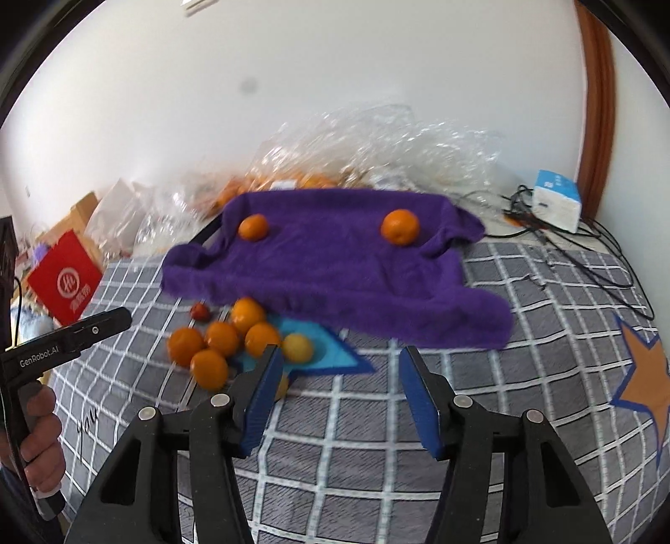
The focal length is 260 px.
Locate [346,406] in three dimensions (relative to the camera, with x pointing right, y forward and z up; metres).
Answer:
(0.005, 0.173, -0.088)

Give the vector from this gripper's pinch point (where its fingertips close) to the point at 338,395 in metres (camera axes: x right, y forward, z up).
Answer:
(-0.002, 0.051, -0.046)

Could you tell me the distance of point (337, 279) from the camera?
26.5cm

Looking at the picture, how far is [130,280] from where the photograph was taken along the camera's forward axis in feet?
1.049

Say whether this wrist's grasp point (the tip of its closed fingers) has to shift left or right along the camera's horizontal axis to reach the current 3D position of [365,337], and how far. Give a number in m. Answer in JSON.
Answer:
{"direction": "right", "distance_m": 0.021}

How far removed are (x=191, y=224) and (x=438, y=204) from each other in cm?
38.0

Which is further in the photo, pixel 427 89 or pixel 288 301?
pixel 427 89

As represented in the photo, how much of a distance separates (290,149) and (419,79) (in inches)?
10.79

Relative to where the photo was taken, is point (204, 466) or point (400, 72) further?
point (400, 72)

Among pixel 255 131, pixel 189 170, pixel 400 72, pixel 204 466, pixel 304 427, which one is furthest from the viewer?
pixel 189 170

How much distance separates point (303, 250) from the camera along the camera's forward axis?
307 millimetres

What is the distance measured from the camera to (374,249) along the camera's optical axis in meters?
0.292

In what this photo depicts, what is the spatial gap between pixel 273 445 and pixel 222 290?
159mm

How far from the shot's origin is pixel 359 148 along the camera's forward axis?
403mm

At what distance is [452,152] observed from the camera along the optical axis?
13.78 inches

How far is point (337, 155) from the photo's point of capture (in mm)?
415

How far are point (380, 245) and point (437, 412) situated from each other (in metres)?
0.243

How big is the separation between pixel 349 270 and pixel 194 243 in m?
0.219

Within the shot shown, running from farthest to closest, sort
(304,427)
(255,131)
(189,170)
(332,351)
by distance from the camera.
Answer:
1. (189,170)
2. (255,131)
3. (332,351)
4. (304,427)

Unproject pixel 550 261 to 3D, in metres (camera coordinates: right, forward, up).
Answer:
(0.268, 0.247, 0.030)

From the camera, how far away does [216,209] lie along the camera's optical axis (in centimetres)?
39.5

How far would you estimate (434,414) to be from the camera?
0.228 feet

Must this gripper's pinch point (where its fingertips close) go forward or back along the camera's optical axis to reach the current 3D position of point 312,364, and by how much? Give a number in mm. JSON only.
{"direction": "forward", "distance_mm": 74}

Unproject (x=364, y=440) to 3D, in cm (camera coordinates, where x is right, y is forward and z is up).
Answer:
(1.6, 15.1, -10.5)

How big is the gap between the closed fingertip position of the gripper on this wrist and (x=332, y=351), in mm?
83

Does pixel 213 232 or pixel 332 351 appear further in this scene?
pixel 213 232

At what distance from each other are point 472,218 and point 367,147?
216 mm
